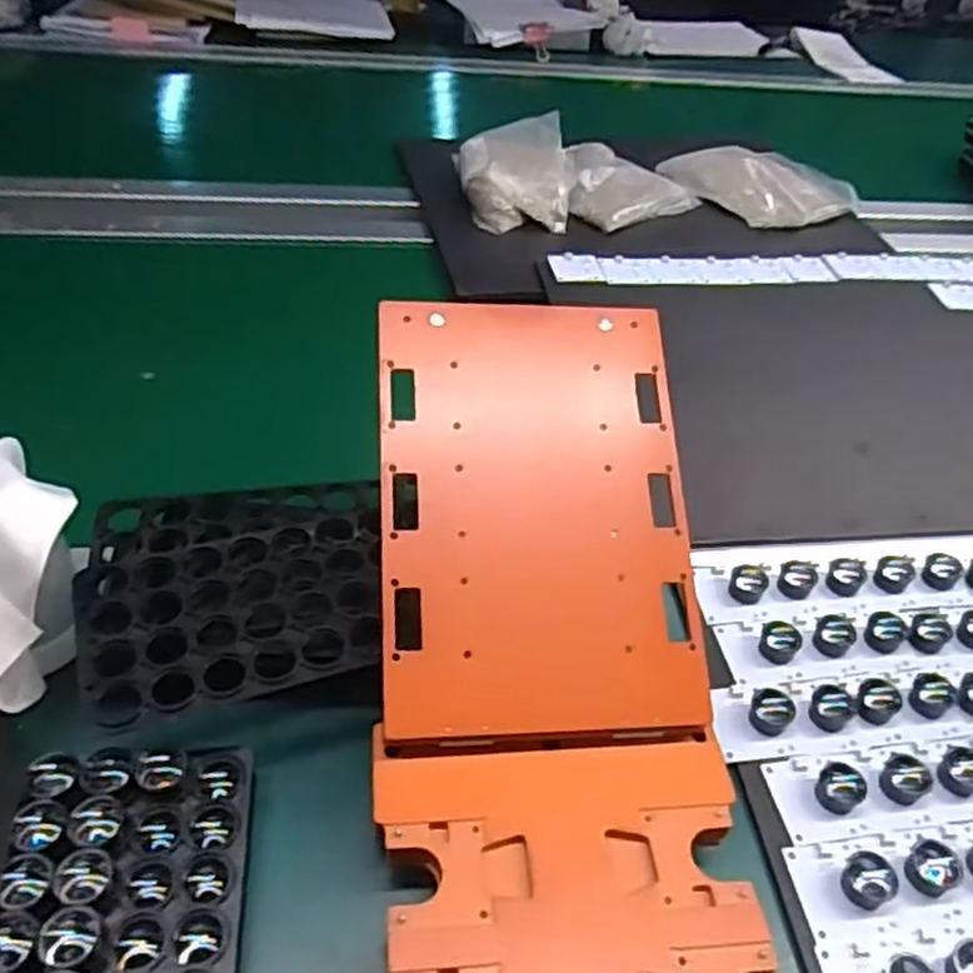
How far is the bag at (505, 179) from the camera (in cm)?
90.0
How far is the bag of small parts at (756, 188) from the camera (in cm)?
96.1
